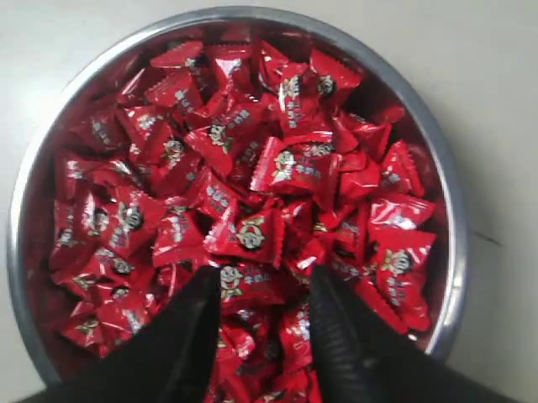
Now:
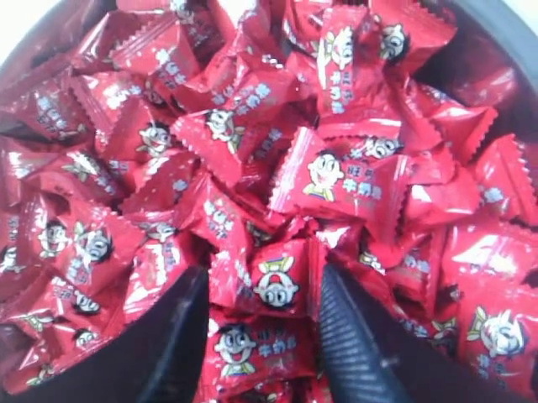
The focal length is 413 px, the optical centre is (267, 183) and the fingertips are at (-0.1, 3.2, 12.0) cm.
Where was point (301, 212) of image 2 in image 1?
[271, 190]
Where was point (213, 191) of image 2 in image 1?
[212, 179]
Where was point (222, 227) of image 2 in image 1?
[218, 204]
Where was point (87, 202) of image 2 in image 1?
[127, 188]
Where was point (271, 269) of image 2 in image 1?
[248, 223]
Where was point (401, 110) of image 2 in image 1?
[332, 125]
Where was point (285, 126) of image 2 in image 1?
[260, 139]
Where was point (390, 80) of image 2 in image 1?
[325, 107]
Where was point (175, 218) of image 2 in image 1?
[186, 200]
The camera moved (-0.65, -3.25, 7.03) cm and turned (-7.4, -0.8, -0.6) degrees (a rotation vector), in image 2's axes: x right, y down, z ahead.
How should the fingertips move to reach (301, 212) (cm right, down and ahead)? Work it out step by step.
Match in image 1: (271, 190)
Lens distortion: small
With the camera's turn undone = (271, 190) rotated by (7.4, 0.8, 0.6) degrees = (277, 137)
Parallax in y = 137 - 212 = -75 px
Pixels from centre = 137 - 183 = -46 px
Depth = (focal length × move down - pixels from centre × move ahead) / parallax = (413 × (-3.25) - (-46) × 7.03) / (-75) = (-1342.25 - (-323.38)) / (-75) = -1018.87 / (-75) = 13.6 cm
Right of the camera = (x - centre x) × depth / focal length = (301 - 267) × 13.6 / 413 = 1.1 cm
Down from the camera = (y - centre y) × depth / focal length = (212 - 183) × 13.6 / 413 = 1.0 cm
From the fingertips = (right, down, depth) - fingertips = (1.1, 1.0, 13.6) - (-0.1, 3.2, 12.0) = (1.2, -2.2, 1.6) cm
Between the fingers? no
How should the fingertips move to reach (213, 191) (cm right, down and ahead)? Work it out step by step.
Match in image 1: (212, 179)
Lens distortion: small
With the camera's turn undone = (212, 179) rotated by (7.4, 0.8, 0.6) degrees = (218, 125)
Parallax in y = 125 - 191 = -66 px
Pixels from centre = 125 - 183 = -58 px
Depth = (focal length × move down - pixels from centre × move ahead) / parallax = (413 × (-3.25) - (-58) × 7.03) / (-66) = (-1342.25 - (-407.74)) / (-66) = -934.51 / (-66) = 14.2 cm
Right of the camera = (x - centre x) × depth / focal length = (213 - 267) × 14.2 / 413 = -1.9 cm
Down from the camera = (y - centre y) × depth / focal length = (191 - 183) × 14.2 / 413 = 0.3 cm
From the fingertips = (right, down, depth) - fingertips = (-1.9, 0.3, 14.2) - (-0.1, 3.2, 12.0) = (-1.8, -2.9, 2.2) cm
Between the fingers? no
